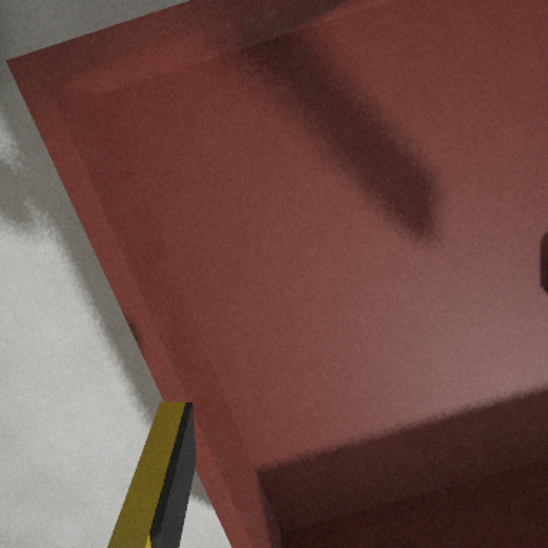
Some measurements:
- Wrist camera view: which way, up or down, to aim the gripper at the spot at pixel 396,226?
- Up
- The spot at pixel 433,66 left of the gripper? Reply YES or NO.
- NO
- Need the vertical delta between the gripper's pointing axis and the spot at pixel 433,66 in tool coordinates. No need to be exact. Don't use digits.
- Up by eight centimetres
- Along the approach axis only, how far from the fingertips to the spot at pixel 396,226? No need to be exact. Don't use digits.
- Five centimetres
